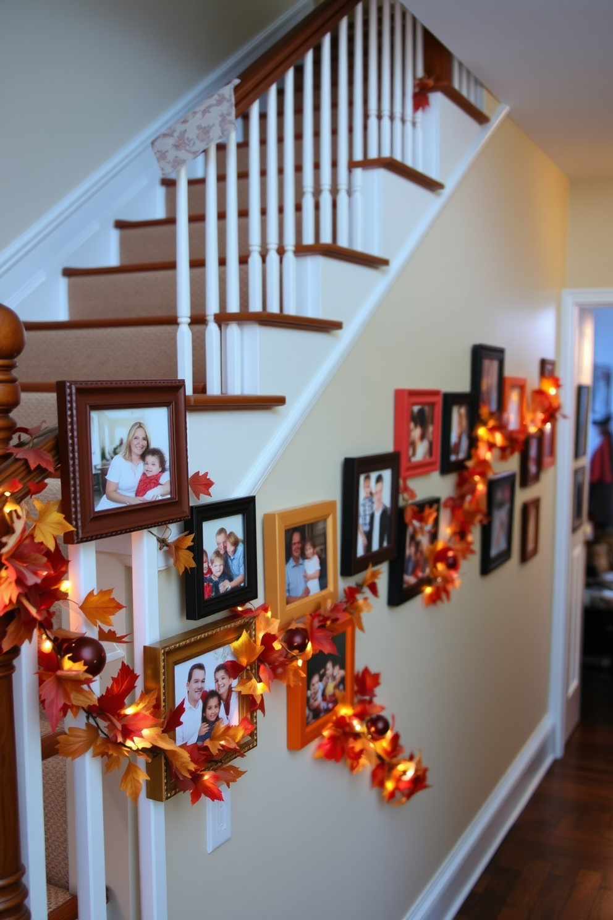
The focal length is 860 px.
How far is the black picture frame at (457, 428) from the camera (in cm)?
298.4
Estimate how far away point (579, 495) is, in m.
4.832
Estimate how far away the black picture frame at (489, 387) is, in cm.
329.7
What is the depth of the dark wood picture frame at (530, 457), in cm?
393.8
